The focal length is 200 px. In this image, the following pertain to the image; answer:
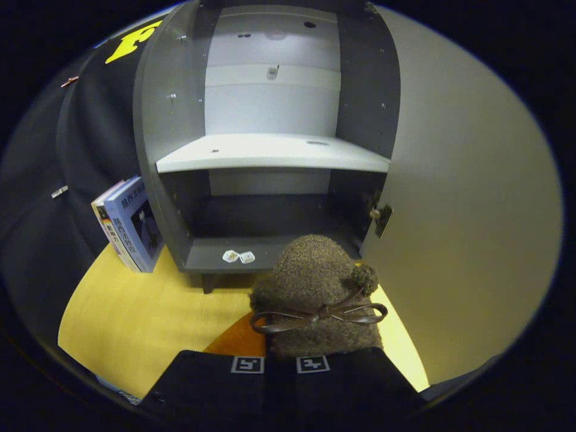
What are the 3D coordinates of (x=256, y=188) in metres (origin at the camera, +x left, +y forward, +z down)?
(0.088, 0.544, -0.091)

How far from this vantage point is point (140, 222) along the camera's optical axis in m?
0.37

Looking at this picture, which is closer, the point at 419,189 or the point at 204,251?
the point at 419,189

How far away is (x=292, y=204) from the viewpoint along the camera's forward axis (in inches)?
20.01

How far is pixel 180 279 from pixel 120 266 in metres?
0.22

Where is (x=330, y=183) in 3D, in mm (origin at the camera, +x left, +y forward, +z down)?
(-125, 556, -109)

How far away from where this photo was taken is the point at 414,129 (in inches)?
7.80

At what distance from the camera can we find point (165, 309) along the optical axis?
1.030 feet

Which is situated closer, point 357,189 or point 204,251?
point 204,251

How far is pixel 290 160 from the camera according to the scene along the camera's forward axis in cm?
24.1

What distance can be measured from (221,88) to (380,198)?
17.83 inches

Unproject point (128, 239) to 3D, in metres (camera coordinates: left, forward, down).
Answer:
(0.349, 0.323, 0.054)

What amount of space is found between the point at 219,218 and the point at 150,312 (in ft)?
0.99

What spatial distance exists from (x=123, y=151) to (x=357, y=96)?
2.360 feet

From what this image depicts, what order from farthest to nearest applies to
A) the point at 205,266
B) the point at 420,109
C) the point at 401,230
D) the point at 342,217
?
the point at 342,217 → the point at 205,266 → the point at 401,230 → the point at 420,109

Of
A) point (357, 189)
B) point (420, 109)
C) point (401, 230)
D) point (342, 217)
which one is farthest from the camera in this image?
point (342, 217)

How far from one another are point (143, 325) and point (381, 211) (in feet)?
1.72

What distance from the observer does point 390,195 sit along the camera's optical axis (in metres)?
0.27

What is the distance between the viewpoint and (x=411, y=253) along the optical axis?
0.23m

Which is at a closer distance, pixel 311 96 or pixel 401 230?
pixel 401 230

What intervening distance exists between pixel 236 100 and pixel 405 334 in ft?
2.36

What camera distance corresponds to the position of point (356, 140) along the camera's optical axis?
0.38 meters

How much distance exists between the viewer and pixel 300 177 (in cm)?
54.8
